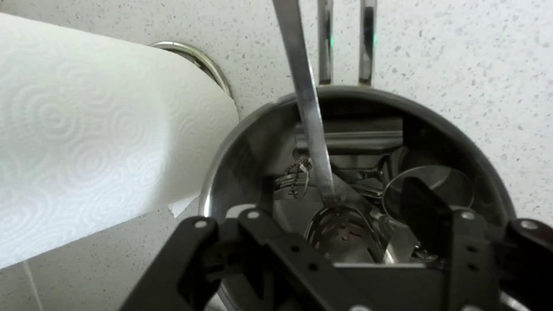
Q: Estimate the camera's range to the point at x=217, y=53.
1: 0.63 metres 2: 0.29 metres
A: 2
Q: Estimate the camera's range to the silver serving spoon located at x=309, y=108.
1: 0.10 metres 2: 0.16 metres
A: 2
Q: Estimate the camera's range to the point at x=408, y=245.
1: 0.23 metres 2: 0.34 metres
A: 1
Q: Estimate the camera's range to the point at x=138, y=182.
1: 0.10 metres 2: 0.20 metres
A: 2
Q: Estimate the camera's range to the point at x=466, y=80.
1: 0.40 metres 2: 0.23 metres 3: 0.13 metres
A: 2
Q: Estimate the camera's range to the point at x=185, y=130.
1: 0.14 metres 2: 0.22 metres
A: 2
